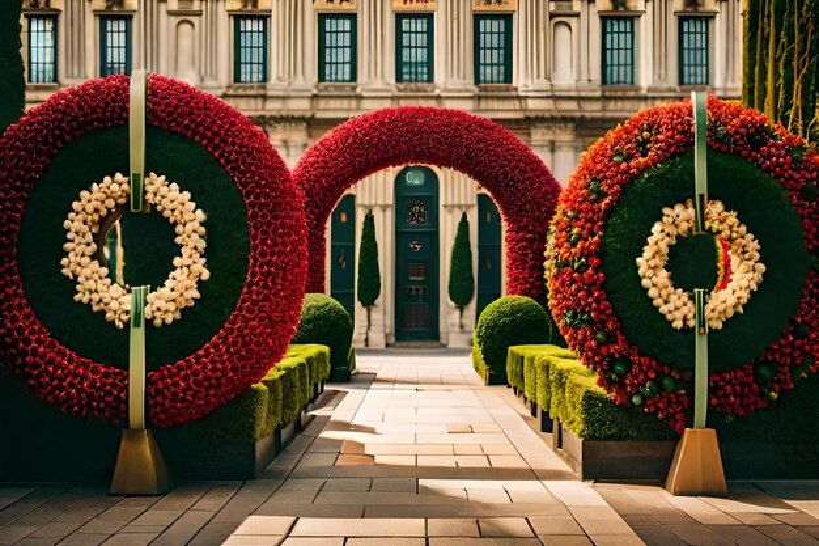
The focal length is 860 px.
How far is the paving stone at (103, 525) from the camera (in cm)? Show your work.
Endpoints: (79, 532), (128, 521)
Real span ≈ 35.2 cm
Apparent span = √((128 − 79)² + (532 − 521)²) = 50 px
Depth = focal length × real span / apparent span = 860 × 35.2 / 50 = 605.4 cm
